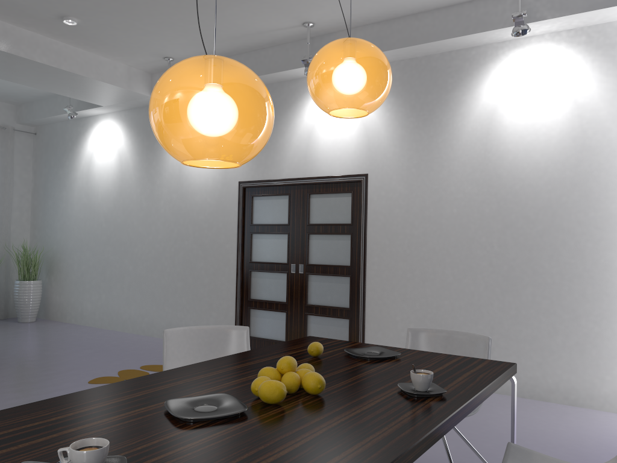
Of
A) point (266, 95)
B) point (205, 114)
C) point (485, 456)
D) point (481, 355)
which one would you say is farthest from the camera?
point (485, 456)

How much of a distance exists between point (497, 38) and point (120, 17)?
3606 mm

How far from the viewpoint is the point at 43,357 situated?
232 inches

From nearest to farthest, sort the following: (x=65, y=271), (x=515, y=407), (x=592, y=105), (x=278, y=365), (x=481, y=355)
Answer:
(x=278, y=365) < (x=515, y=407) < (x=481, y=355) < (x=592, y=105) < (x=65, y=271)

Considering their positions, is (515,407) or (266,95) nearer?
(266,95)

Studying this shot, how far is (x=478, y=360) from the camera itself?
2481mm

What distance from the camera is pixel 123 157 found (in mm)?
7760

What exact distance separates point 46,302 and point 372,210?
600cm

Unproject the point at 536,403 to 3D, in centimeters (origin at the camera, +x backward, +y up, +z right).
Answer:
(-455, -146, 194)

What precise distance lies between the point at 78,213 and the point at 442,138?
5837mm

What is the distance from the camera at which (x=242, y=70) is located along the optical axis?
145cm

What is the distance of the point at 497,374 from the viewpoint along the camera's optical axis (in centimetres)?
221

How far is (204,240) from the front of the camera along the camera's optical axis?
6832 mm

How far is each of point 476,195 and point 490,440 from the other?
2241 millimetres

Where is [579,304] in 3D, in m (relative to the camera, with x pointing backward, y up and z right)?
(-4.47, -0.61, 2.27)

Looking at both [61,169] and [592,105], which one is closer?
[592,105]

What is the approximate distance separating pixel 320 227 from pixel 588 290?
2.69m

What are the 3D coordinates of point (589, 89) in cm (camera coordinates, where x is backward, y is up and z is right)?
(-449, 119, 236)

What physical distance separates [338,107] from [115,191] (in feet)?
21.0

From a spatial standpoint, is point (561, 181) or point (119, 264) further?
point (119, 264)

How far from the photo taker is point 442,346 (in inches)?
127

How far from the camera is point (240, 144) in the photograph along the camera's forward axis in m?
1.46

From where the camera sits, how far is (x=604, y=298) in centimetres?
437
